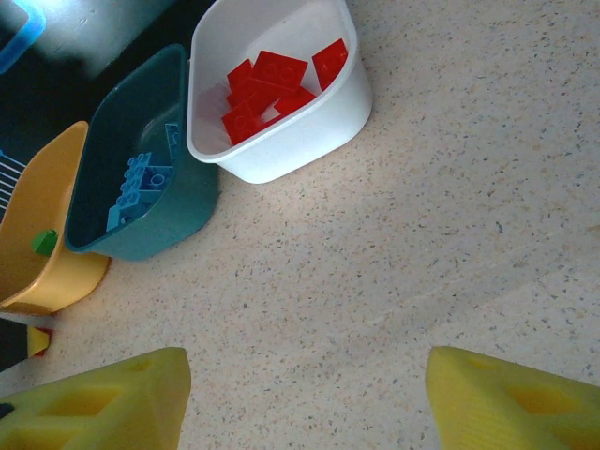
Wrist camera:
How far must I translate sideways so my jaws align with the white bin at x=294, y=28?
-> 1.1 cm left
how far left or right do the fingers have to go to be in line with the orange-yellow container at x=38, y=285
[a] 26.0 cm right [b] 26.0 cm left
-> b
How far should the fingers shift up or down, in the wrist frame, to be in line with the white bin?
[a] 9.3 cm down [b] 9.3 cm up
-> b
Give me the range from the camera to the orange-yellow container at x=38, y=285.
[a] 35.7 cm [b] 18.5 cm
-> a
How far should the end effector advance along its axis to be level with the white bin?
[a] 8.6 cm [b] 40.4 cm [c] 18.7 cm
-> b
